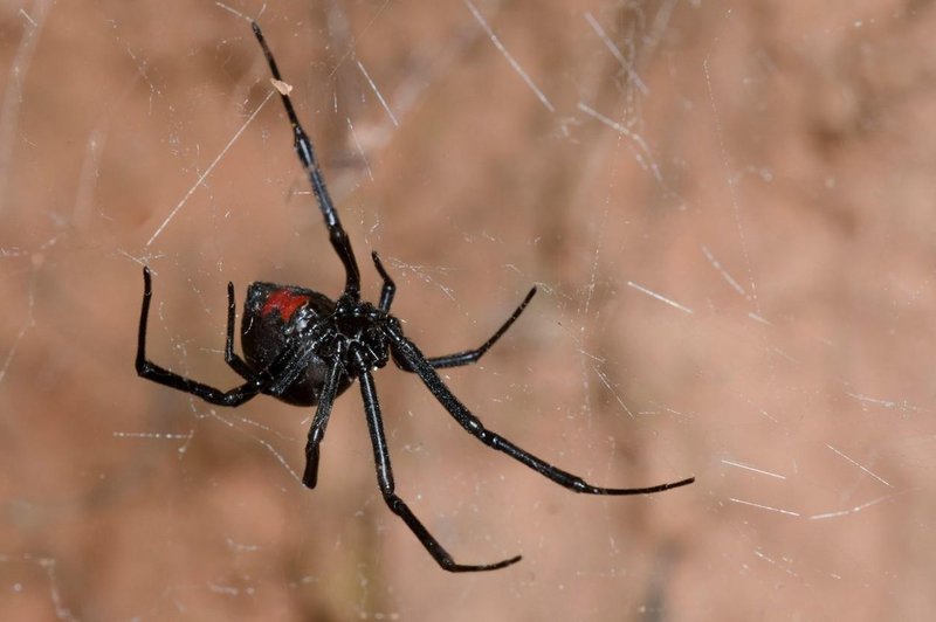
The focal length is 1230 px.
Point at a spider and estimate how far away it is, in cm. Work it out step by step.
Position in the image: (342, 354)
Edges: (145, 270), (520, 555)
Apparent span = √((520 - 145)² + (555 - 270)²) = 471 px
Physical span ≈ 3.0 cm
Depth = focal length · physical span / apparent span = 1230 · 3.0 / 471 = 7.8 cm
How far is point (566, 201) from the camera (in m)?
0.102
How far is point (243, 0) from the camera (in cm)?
9.2
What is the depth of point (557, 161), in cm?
10.3
